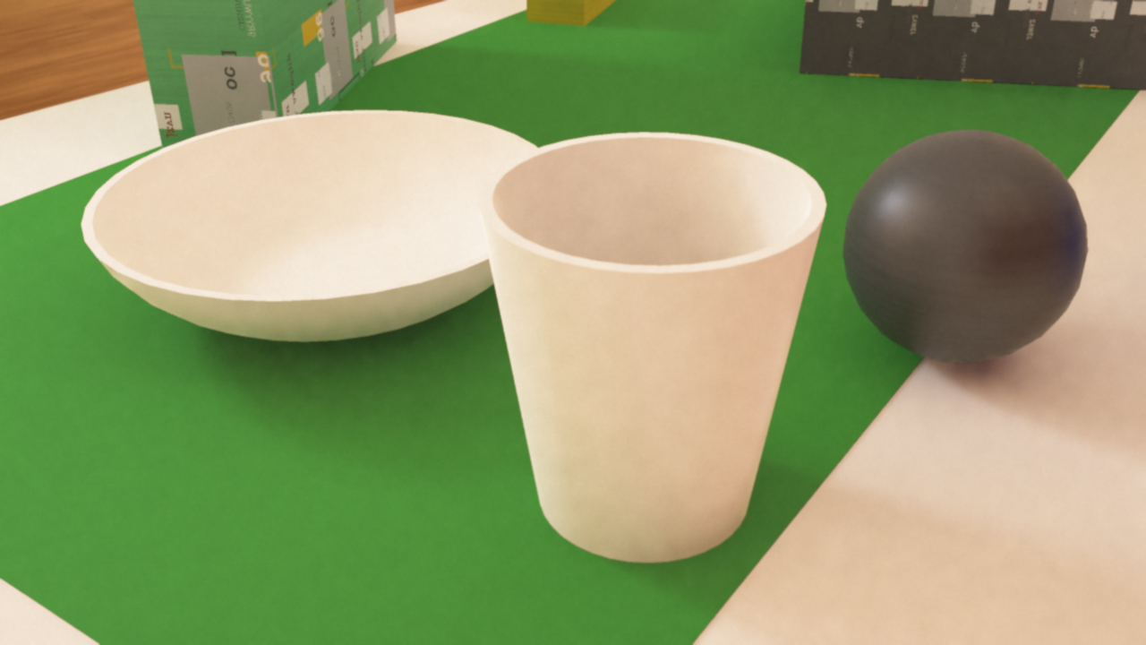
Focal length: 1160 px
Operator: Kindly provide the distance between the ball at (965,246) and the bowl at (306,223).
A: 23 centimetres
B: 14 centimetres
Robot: A
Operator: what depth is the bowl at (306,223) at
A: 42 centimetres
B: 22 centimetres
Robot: A
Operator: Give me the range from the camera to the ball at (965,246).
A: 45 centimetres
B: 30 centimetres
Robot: B
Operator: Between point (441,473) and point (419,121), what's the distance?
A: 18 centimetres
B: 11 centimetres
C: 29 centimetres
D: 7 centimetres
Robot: A
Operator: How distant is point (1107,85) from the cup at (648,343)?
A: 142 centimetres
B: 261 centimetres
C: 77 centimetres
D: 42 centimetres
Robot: D
